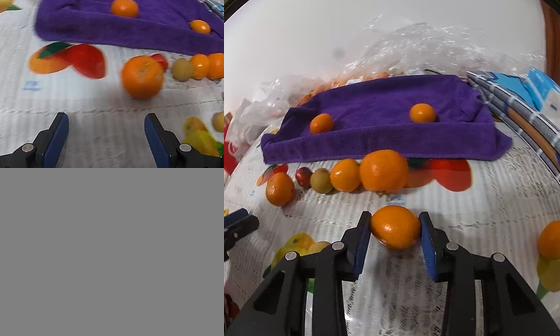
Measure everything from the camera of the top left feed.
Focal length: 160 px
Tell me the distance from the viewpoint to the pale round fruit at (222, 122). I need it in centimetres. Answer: approximately 13.8 centimetres
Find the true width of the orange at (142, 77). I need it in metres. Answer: approximately 0.040 metres
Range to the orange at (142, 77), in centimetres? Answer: approximately 13.4 centimetres
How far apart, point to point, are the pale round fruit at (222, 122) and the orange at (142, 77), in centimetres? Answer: approximately 10.8 centimetres
